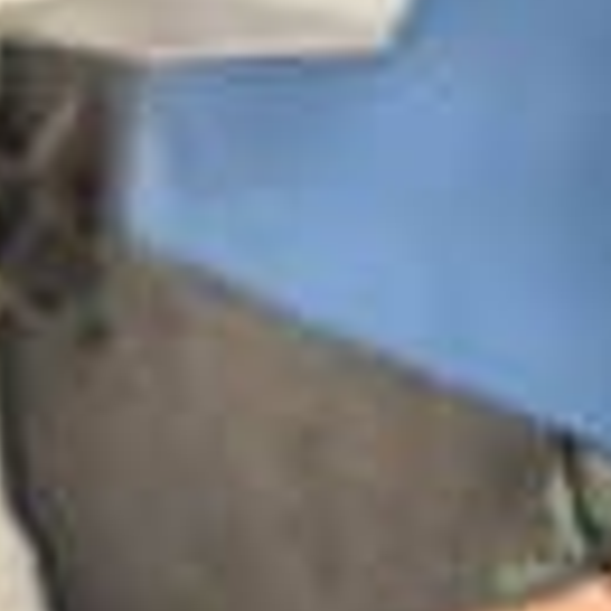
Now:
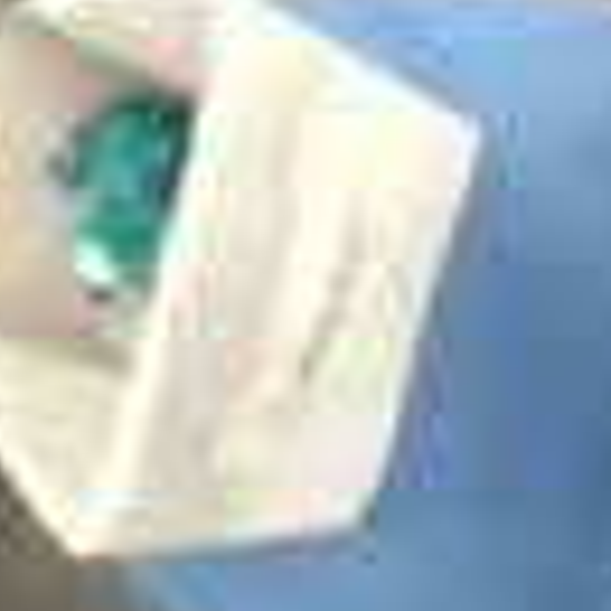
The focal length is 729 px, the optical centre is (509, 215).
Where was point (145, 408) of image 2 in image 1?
out of view
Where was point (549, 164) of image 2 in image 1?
out of view
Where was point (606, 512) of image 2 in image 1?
out of view
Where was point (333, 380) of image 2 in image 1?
out of view
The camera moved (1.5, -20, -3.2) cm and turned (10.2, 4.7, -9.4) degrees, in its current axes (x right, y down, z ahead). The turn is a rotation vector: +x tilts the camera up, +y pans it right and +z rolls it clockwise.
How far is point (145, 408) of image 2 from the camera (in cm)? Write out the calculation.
Match in image 1: out of view, so can't triangulate
Depth ≈ 25.2 cm
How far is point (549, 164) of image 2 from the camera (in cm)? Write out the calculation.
Match in image 1: out of view, so can't triangulate
Depth ≈ 37.0 cm
